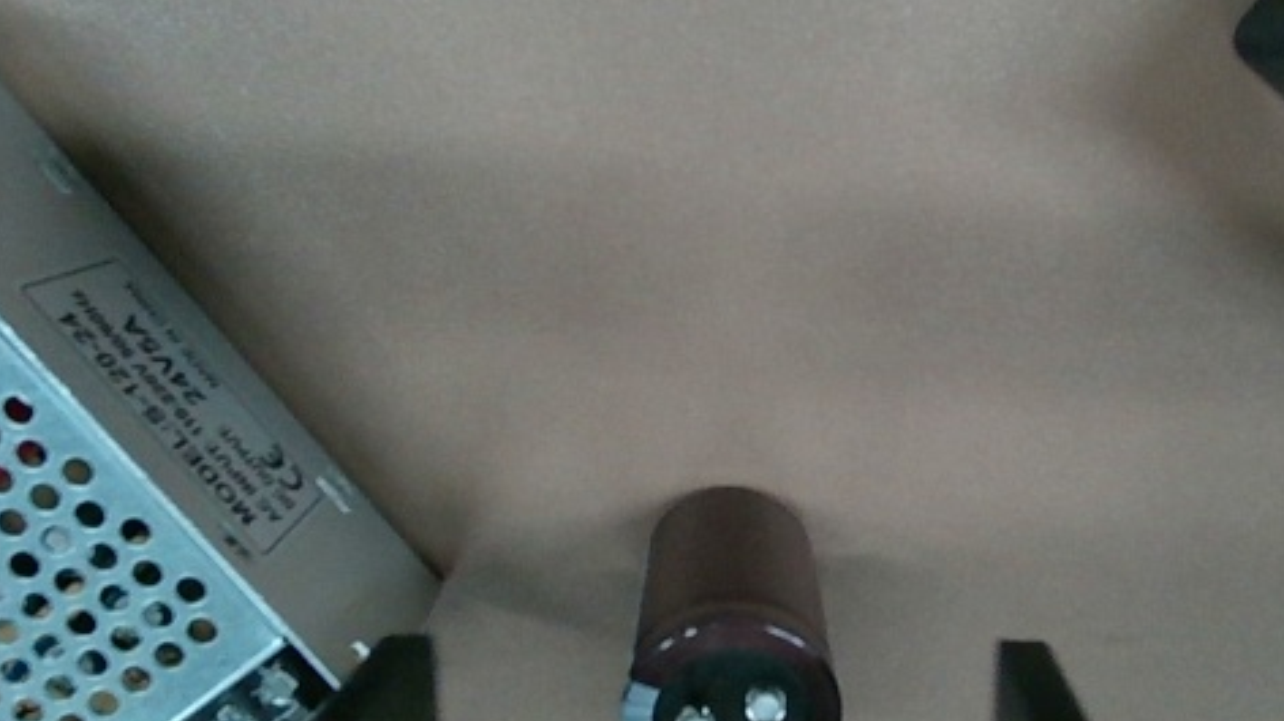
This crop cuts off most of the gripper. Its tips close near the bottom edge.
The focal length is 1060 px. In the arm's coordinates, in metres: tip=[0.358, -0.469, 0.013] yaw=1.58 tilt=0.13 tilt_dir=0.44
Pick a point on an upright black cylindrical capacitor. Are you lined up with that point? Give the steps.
Upright black cylindrical capacitor: at (733, 657)
Going straight down, the gripper lands at: (715, 709)
Gap right in the image ≈ 0.003 m
Gap up in the image ≈ 0.021 m
Image right, in the arm's axes = (cos(yaw), sin(yaw)) = (cos(1.58), sin(1.58)) = (-0.009, 1.000)
Image up, in the arm's axes = (-sin(yaw), cos(yaw)) = (-1.000, -0.009)
Move = gap right × image right + gap up × image up = 0.003 × (-0.009, 1.000) + 0.021 × (-1.000, -0.009) = (-0.021, 0.003) m
Target = tip + move = (0.358, -0.469) + (-0.021, 0.003) = (0.337, -0.466) m
Distance to move = √((-0.021)² + 0.003²) = 0.021 m
Lined up (within 0.02 m)? 0.021 ≥ 0.02, so no
